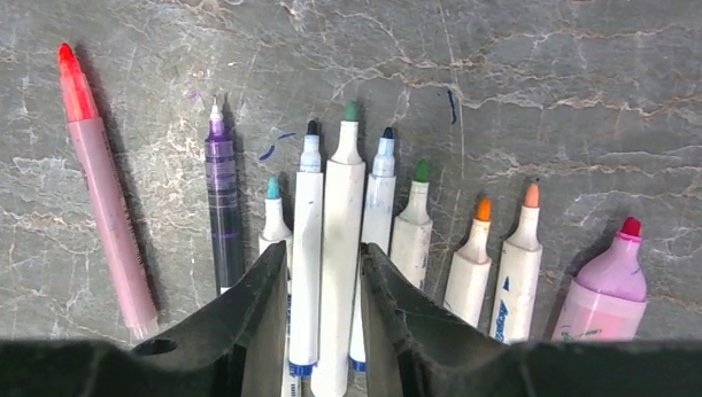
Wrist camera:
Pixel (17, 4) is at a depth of 162 millimetres.
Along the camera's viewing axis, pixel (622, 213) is 168 millimetres out.
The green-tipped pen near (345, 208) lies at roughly 169 millimetres from the camera.
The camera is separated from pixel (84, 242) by 180 millimetres.
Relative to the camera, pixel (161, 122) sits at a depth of 169 millimetres.
